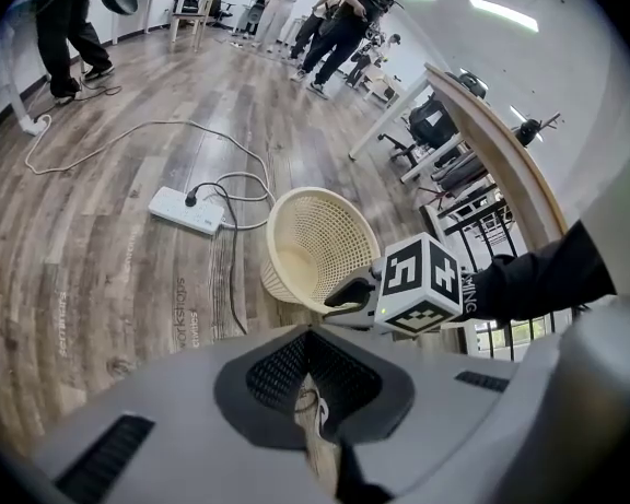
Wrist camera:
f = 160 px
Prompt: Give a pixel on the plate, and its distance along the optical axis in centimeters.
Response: No plate in view, so I can't say.

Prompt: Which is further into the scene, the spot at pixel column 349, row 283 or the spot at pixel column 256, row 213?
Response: That would be the spot at pixel column 256, row 213.

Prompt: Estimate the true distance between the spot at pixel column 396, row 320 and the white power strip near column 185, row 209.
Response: ~55.2 centimetres

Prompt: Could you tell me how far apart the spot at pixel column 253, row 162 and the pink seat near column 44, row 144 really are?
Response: I can't tell, because I don't see any pink seat.

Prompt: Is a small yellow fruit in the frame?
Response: nope

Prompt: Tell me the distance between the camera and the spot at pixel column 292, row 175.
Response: It's about 69.0 centimetres away.

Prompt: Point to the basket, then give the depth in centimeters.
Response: column 319, row 242, 49.9 centimetres

